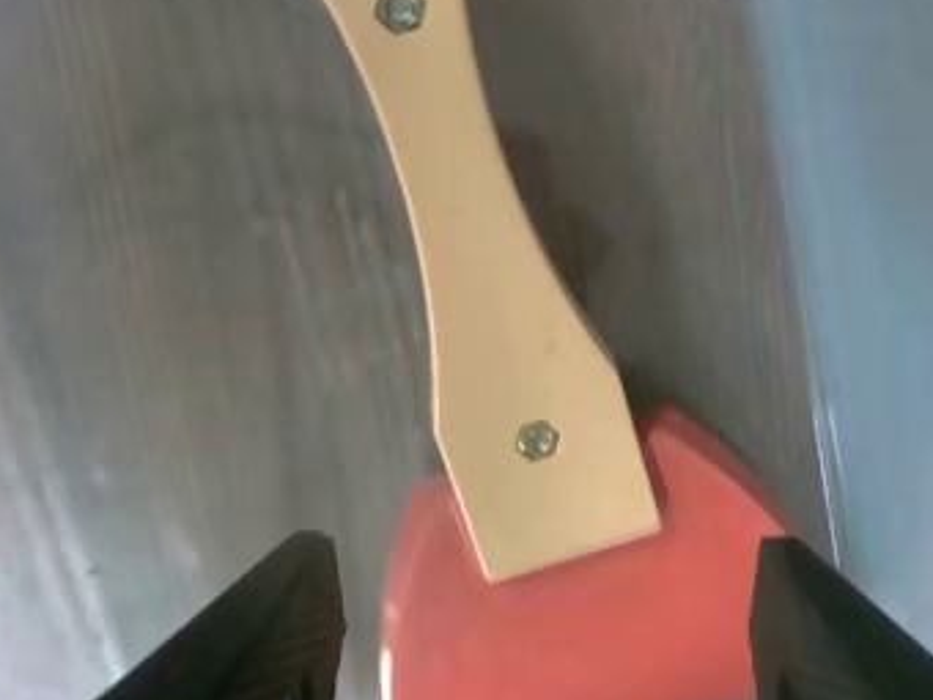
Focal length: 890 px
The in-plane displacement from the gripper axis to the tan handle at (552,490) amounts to 0.3cm right and 3.2cm down.
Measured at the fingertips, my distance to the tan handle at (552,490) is 6.3cm.
